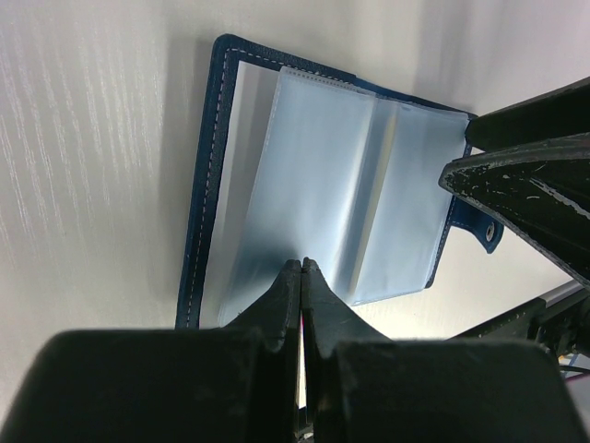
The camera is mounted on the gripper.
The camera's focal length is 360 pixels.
Prompt: Looking at this photo, would you say point column 194, row 142 is nearer to the camera than point column 17, row 92? Yes or no?
Response: no

Prompt: In three-dimensional space, how far apart are point column 349, row 115 and point column 312, row 50 (centimetres)? Number only.
Response: 2.9

Prompt: Point column 312, row 50 and point column 214, row 405: which one is nearer to the camera?
Response: point column 214, row 405

Prompt: Point column 113, row 226 closer than point column 349, row 115? Yes or no?
Response: yes

Prompt: Compute the norm of the vector from point column 6, row 268 to point column 113, row 226. Give it in centimetres. Number only.
Response: 3.1

Prompt: Camera-to-point column 6, row 268 range (centimetres)? Number only.
Response: 10.7

